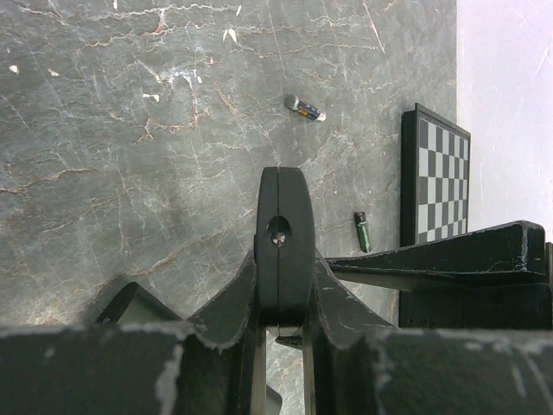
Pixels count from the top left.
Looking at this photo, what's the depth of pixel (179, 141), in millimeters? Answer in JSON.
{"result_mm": 202}
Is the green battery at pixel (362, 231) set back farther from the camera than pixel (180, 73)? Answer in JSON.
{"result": true}
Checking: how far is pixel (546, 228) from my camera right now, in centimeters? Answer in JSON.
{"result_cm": 64.3}
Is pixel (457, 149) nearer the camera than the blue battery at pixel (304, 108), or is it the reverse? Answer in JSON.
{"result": "blue battery at pixel (304, 108)"}
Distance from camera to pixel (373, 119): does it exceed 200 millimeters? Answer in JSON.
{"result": true}
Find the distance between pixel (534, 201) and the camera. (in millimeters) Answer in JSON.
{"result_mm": 648}
